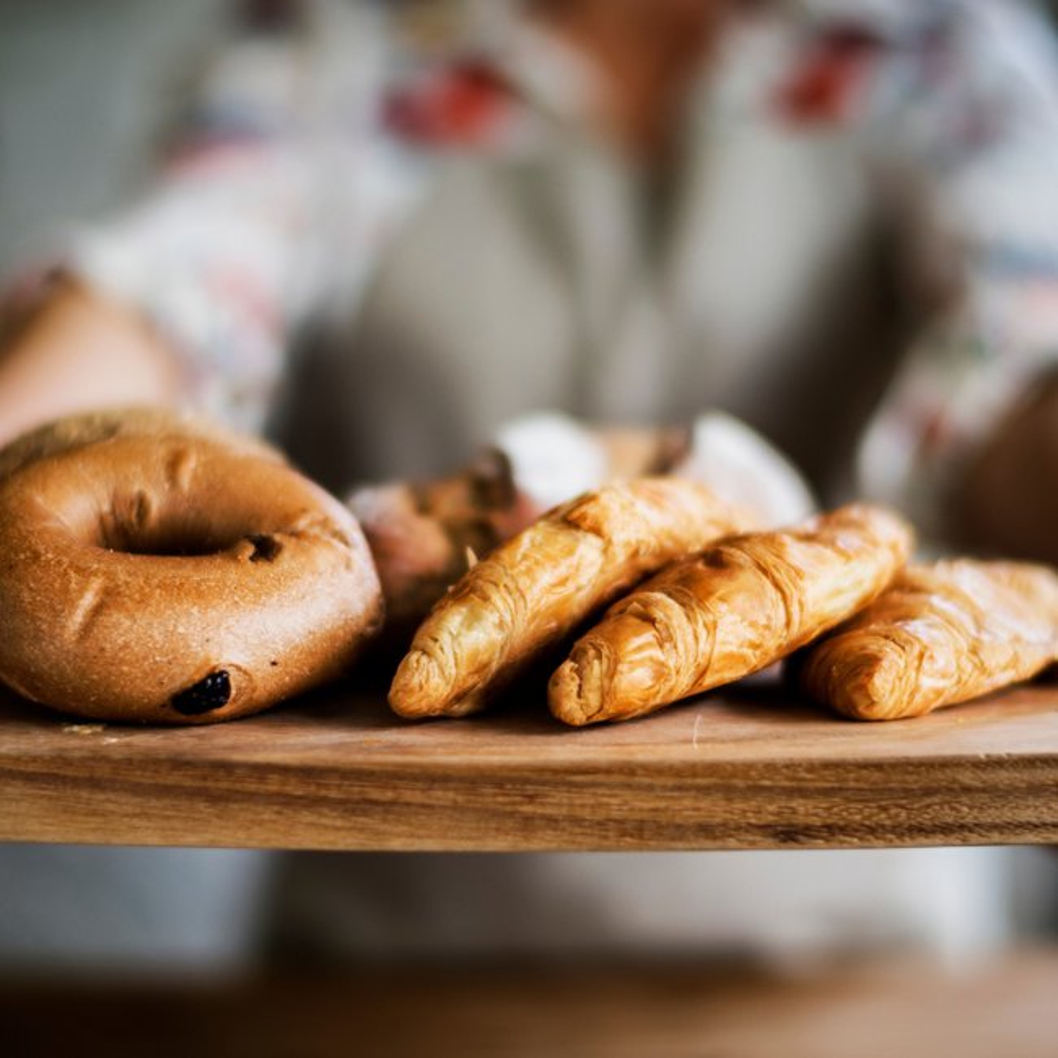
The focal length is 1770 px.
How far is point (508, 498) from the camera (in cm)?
53.1
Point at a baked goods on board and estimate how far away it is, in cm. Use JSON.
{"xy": [728, 612], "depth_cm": 46.0}
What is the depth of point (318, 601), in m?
0.47
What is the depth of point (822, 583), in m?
0.48
